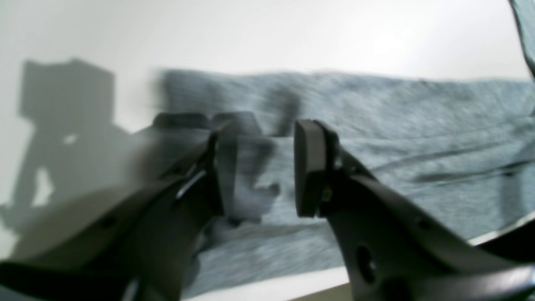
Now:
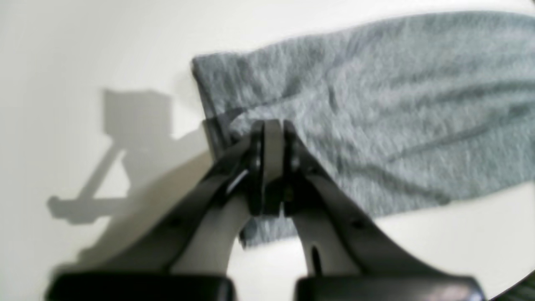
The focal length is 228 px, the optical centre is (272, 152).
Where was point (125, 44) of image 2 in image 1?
out of view
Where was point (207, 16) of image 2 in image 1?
out of view
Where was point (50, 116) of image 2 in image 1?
out of view
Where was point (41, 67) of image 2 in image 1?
out of view
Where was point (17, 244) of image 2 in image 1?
out of view
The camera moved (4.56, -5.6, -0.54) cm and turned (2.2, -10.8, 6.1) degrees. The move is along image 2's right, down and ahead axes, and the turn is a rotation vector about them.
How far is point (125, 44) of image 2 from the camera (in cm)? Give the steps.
Match in image 1: out of view, so can't triangulate
Estimated depth ≈ 15.6 cm
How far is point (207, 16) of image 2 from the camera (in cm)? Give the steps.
Match in image 1: out of view, so can't triangulate
Estimated depth ≈ 16.3 cm
